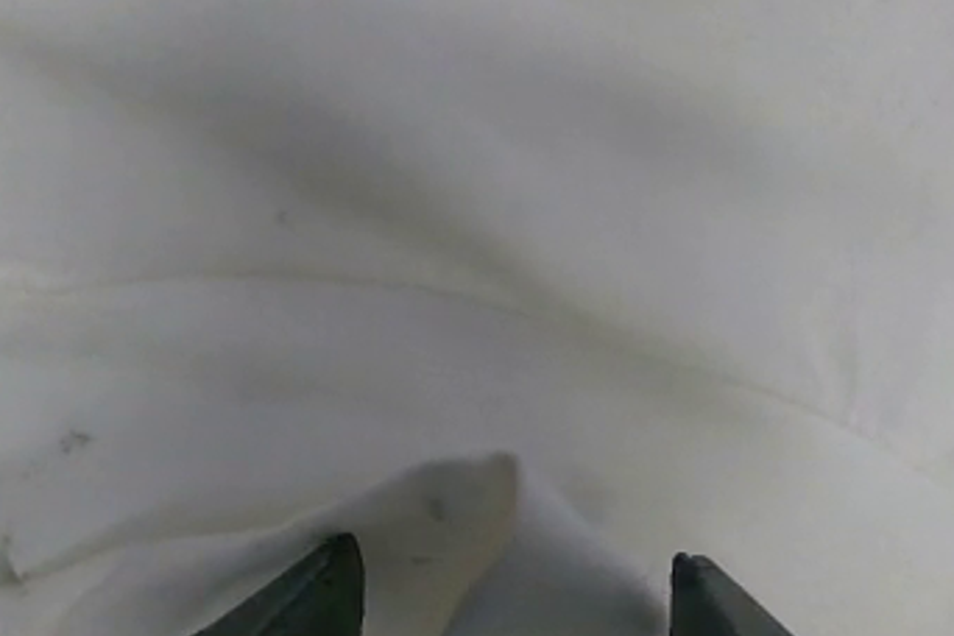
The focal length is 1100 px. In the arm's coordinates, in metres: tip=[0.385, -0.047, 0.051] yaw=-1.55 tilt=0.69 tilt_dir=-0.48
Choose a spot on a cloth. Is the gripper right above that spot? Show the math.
Cloth: pixel (422, 160)
Where the gripper would land: (448, 500)
Gap right in the picture ≈ -0.003 m
Gap up in the picture ≈ 0.053 m
Picture right, in the arm's axes = (cos(yaw), sin(yaw)) = (cos(-1.55), sin(-1.55)) = (0.021, -1.000)
Picture up, in the arm's axes = (-sin(yaw), cos(yaw)) = (1.000, 0.021)
Move = gap right * picture right + gap up * picture up = -0.003 * (0.021, -1.000) + 0.053 * (1.000, 0.021) = (0.053, 0.004) m
Goal = tip + move = (0.385, -0.047) + (0.053, 0.004) = (0.438, -0.043) m
Distance to move = sqrt(0.053^2 + 0.004^2) = 0.053 m
Lined up (within 0.02 m)? 0.053 >= 0.02, so no
